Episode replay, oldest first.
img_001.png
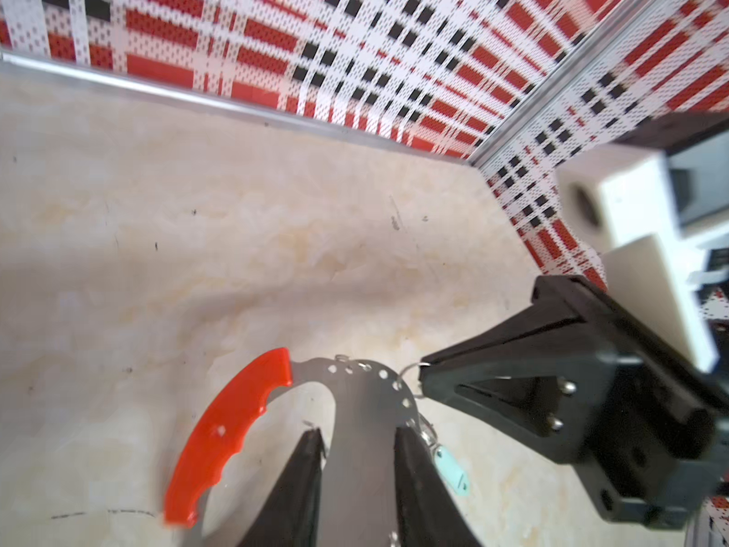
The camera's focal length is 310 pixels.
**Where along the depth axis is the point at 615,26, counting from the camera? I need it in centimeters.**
56.0cm

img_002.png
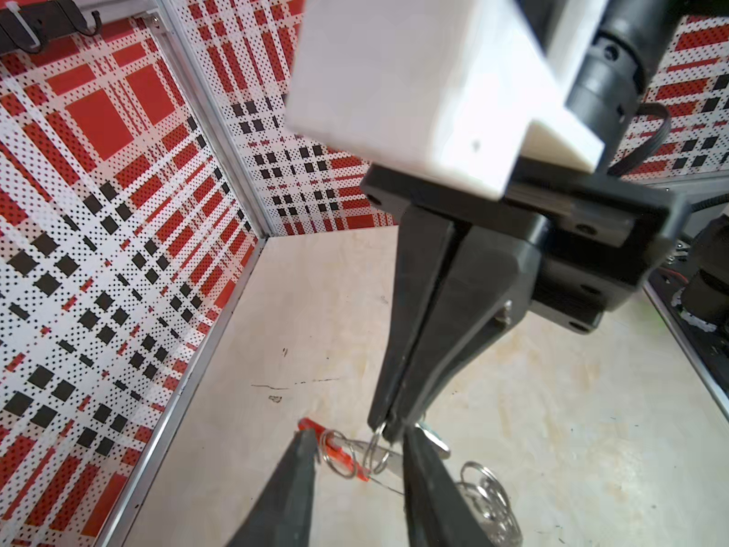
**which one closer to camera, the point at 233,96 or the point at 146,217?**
the point at 146,217

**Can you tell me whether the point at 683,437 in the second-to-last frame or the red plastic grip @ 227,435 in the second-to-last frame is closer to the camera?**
the point at 683,437 in the second-to-last frame

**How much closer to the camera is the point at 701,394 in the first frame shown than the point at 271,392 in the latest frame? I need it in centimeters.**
36.0cm

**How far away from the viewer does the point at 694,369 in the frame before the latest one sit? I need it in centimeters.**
12.4cm

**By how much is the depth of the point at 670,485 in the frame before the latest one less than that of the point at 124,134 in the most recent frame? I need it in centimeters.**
33.9cm

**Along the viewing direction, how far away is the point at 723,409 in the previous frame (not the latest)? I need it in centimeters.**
11.0cm

